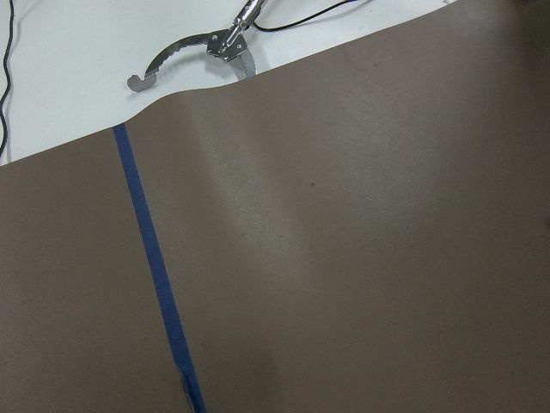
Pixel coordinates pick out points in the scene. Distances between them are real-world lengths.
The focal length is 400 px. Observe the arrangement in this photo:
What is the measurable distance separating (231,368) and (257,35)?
41.6cm

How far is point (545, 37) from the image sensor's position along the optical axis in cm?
33.1

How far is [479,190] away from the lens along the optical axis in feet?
0.91

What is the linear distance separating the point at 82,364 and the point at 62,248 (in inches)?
3.30

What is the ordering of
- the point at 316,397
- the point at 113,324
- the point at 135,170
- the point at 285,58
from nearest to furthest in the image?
the point at 316,397 < the point at 113,324 < the point at 135,170 < the point at 285,58

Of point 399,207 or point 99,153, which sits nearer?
point 399,207

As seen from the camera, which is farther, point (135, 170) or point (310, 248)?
point (135, 170)

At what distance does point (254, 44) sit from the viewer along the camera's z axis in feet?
1.65

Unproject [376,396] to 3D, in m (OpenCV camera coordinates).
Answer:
(0.057, 0.106, 0.226)

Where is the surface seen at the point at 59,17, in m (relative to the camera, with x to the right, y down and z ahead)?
(-0.299, -0.265, 0.551)

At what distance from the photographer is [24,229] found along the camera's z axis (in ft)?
0.96

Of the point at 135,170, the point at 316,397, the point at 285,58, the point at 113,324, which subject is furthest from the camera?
the point at 285,58

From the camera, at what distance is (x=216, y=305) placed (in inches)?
10.05

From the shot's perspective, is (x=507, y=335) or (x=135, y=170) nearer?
(x=507, y=335)

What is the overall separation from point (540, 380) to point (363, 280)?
0.362ft

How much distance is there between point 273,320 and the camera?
0.25 meters

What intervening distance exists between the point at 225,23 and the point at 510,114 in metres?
0.37

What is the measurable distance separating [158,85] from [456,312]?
0.41 metres

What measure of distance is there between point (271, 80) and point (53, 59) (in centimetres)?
34.8

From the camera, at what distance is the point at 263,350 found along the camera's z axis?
0.24 metres

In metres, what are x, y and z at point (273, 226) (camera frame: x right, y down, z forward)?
(-0.001, 0.012, 0.276)

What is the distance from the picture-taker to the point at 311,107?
12.58 inches

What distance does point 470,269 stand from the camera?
253 mm
